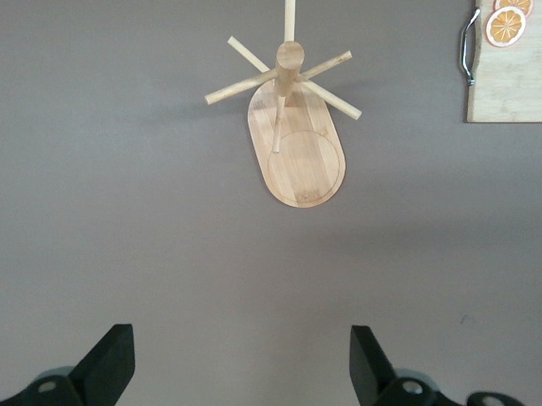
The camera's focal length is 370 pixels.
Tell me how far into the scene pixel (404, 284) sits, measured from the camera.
658 millimeters
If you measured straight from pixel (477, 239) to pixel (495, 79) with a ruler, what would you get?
268 millimeters
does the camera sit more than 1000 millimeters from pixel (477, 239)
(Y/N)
N
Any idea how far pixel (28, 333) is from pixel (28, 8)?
564 millimeters
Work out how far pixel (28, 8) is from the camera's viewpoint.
585 millimeters
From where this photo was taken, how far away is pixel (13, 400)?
105 millimeters
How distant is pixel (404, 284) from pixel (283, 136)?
340 millimeters
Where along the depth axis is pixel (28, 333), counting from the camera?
664 millimeters
